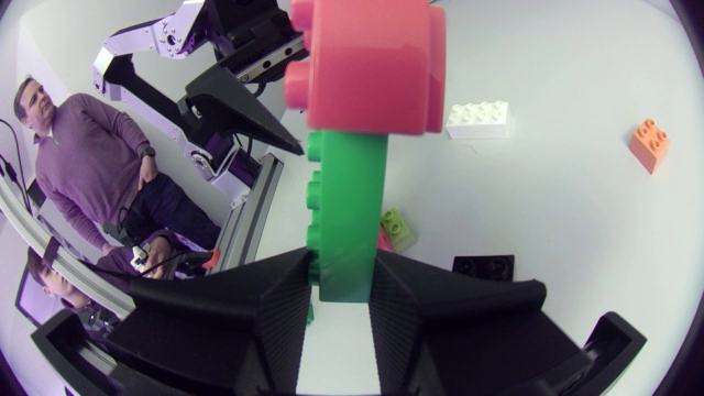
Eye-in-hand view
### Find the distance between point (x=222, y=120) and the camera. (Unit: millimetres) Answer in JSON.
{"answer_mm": 164}

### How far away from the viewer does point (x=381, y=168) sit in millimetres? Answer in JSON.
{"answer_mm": 82}

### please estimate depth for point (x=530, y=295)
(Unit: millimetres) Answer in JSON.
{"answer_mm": 42}

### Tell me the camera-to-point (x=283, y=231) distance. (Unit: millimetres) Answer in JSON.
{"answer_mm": 338}

